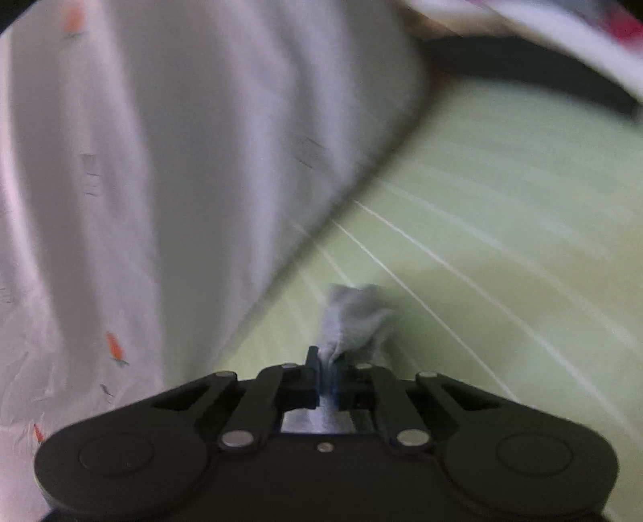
Input: Which has the larger distance to the camera, the spot at pixel <158, 86> or the spot at pixel <199, 362>?
Output: spot at pixel <199, 362>
Input: How far does the camera sit from the spot at pixel <360, 178>? In cm, please.
Output: 34
Input: Checking: how far is the spot at pixel <262, 183> from my camera right now? In cm, please.
Output: 32
Input: Range to the spot at pixel <455, 240>? In cm, please.
Output: 20
Input: In terms of distance from the camera, does the spot at pixel <467, 302> exceed the spot at pixel <171, 85>?
Output: No
Input: Quick check: how far is the spot at pixel <171, 85> from the spot at pixel <467, 302>? In cm, please.
Output: 33
